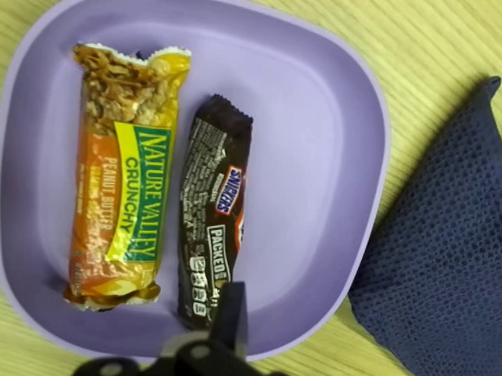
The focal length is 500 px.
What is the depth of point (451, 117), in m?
0.300
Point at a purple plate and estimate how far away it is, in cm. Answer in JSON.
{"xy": [269, 60], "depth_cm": 25.3}
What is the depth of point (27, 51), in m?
0.200
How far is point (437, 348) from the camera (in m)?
0.340
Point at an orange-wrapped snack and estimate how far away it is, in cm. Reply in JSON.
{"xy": [131, 85], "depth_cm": 22.3}
